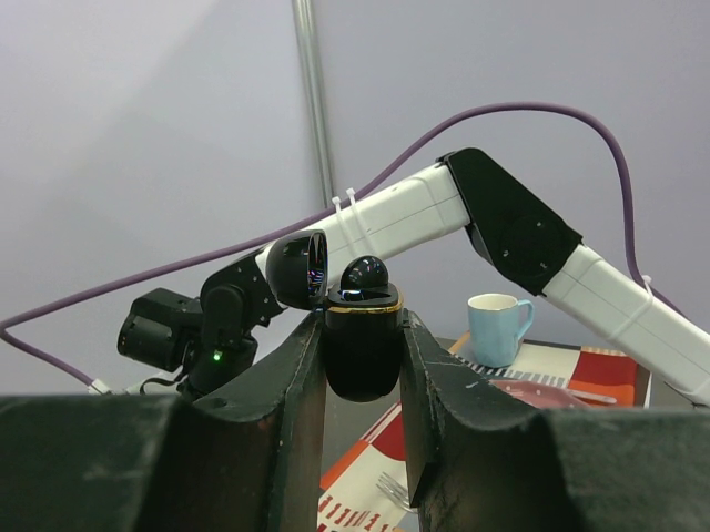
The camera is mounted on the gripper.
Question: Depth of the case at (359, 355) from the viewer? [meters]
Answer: ~0.123 m

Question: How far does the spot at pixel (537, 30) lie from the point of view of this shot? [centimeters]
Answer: ~70.7 cm

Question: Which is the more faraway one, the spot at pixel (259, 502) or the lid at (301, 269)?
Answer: the lid at (301, 269)

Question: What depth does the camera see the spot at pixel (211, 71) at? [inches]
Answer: ~31.5 in

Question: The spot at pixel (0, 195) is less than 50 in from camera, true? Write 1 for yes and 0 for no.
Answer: 1

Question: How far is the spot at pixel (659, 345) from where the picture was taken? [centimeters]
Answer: ~36.4 cm

